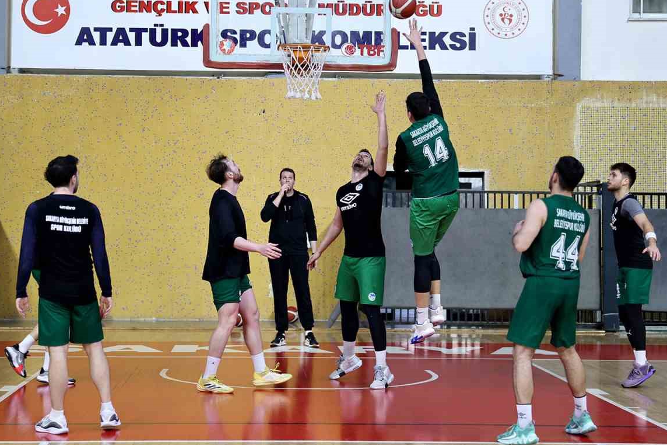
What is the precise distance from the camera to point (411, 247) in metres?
14.1

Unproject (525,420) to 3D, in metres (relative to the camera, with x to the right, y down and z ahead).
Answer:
(1.33, 1.38, 6.41)

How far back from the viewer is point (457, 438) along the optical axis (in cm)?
662

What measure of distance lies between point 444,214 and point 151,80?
858cm

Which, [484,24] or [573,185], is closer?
[573,185]

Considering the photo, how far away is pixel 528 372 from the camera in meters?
6.46

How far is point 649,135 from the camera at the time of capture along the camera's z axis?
15.7 meters

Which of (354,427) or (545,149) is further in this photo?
(545,149)

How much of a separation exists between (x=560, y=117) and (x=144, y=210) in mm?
7215

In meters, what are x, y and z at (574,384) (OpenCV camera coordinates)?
(1.73, 1.16, 6.63)

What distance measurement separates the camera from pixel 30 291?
48.3ft

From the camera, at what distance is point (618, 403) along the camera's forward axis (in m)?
8.09

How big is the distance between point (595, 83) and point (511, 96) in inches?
57.2

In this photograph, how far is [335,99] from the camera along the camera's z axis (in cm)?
1519

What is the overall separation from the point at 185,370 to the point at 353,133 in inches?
261

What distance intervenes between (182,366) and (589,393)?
425cm

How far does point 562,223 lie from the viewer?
6434mm

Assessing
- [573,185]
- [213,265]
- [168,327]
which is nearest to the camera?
[573,185]

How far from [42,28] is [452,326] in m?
8.35

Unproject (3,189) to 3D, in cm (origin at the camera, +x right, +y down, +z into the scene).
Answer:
(-552, -55, 1479)

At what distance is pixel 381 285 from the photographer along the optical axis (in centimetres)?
859

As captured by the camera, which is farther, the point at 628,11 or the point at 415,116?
the point at 628,11

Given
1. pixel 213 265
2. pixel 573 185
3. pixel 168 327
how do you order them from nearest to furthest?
1. pixel 573 185
2. pixel 213 265
3. pixel 168 327
